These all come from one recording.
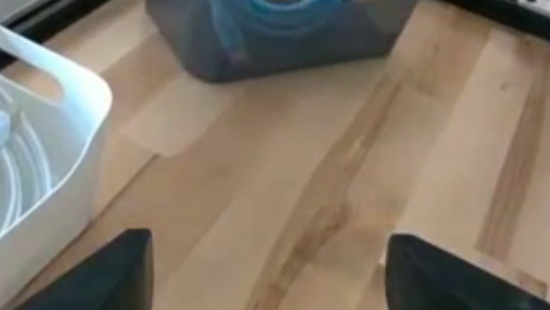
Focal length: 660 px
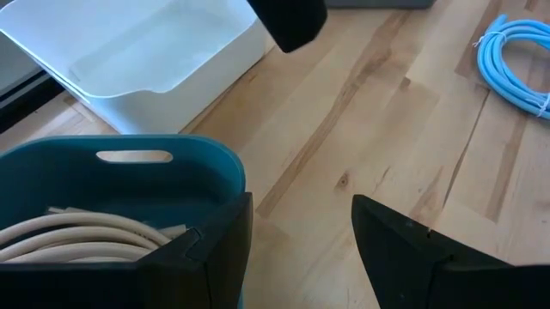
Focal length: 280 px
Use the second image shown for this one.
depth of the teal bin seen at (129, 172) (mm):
194
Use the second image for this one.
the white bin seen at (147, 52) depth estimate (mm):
301
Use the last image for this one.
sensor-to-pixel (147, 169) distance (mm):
195
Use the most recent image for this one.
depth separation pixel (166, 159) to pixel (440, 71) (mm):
129
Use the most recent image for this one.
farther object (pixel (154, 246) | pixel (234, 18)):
pixel (234, 18)
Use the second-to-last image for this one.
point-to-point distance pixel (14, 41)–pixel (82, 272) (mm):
286
